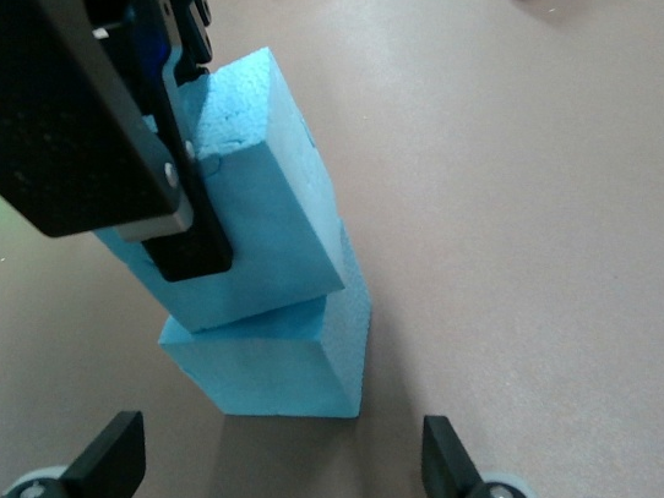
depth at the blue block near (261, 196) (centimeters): 12.6
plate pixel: Not in the image.
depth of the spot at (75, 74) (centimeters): 7.6
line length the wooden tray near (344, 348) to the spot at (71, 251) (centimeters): Not in this picture.
